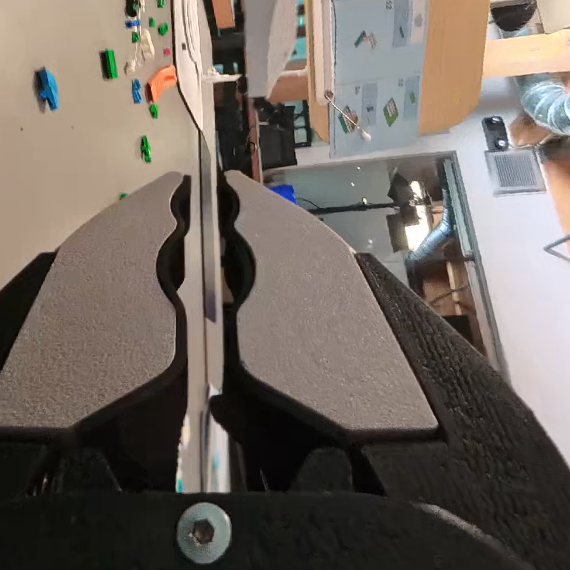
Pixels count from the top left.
- the spot at (x=542, y=363) depth from viewpoint: 3.99 m
- distance from camera to the spot at (x=256, y=385): 0.07 m
- 3D dist the spot at (x=256, y=385) to the spot at (x=306, y=198): 4.34 m
- measured depth of the spot at (x=312, y=238): 0.10 m
